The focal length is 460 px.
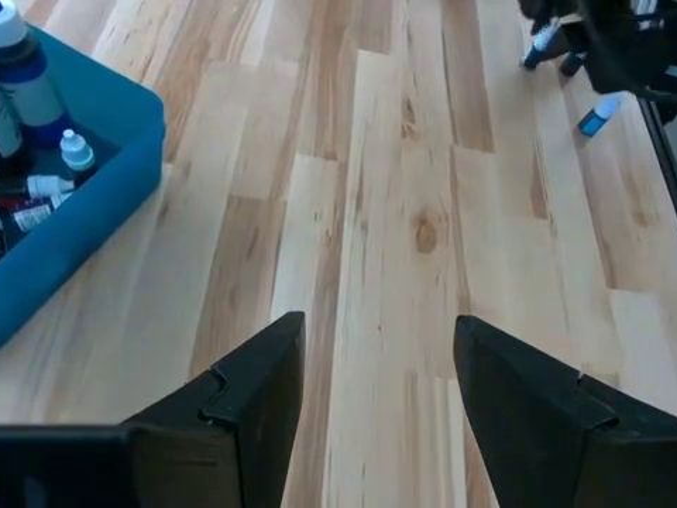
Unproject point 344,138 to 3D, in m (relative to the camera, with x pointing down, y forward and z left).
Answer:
(-0.100, 0.401, -0.006)

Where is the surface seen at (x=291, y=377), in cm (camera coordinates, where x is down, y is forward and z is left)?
(2.3, 8.3, 0.9)

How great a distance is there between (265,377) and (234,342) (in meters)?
0.236

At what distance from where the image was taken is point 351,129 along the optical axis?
40.8cm

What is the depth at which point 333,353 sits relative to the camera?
306mm

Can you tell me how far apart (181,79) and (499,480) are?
40.4cm

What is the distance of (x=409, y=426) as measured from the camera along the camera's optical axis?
292 millimetres

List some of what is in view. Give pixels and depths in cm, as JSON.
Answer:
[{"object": "blue tub", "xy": [106, 185], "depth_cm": 27.2}]

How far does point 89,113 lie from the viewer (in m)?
0.327

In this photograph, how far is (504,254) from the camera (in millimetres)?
373

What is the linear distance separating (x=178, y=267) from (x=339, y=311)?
11.4 cm

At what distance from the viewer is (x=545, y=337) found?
34.2 cm

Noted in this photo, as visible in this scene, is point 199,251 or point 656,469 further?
point 199,251

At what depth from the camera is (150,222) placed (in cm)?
32.6

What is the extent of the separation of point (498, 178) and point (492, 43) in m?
0.203

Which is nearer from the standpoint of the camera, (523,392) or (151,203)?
(523,392)

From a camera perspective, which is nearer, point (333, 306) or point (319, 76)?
point (333, 306)

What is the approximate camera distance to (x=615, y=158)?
46.0cm
